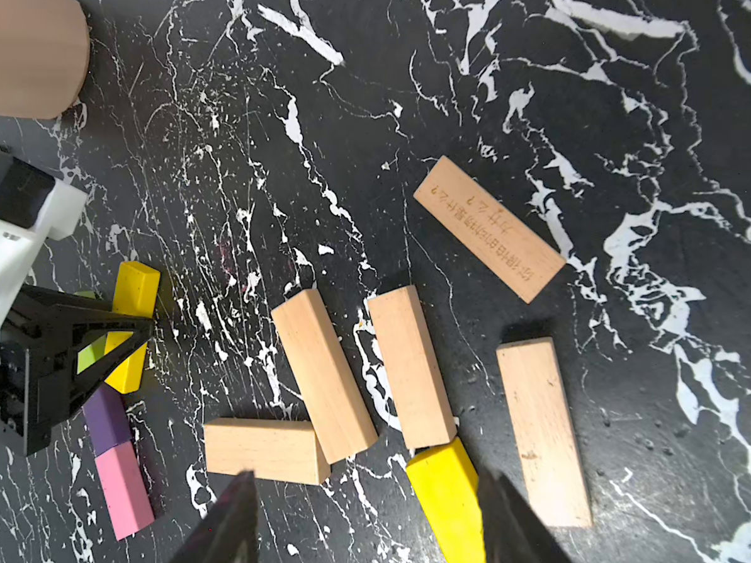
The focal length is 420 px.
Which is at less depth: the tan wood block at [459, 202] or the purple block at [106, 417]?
Going with the tan wood block.

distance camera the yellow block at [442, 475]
The yellow block at [442, 475] sits about 0.209 m away.

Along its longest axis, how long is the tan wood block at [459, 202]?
Looks like 0.075 m.

